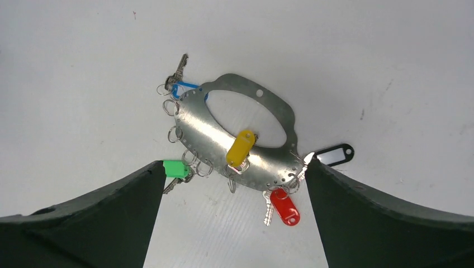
### To place a cup beside the green key near <176, 170> on the side away from the red key near <280, 199>, should it go right or left of the green key near <176, 170> in the image?
Left

### If a robot wrongly reported which side of the green key near <176, 170> the red key near <280, 199> is on, what did it report, right or left?
Left

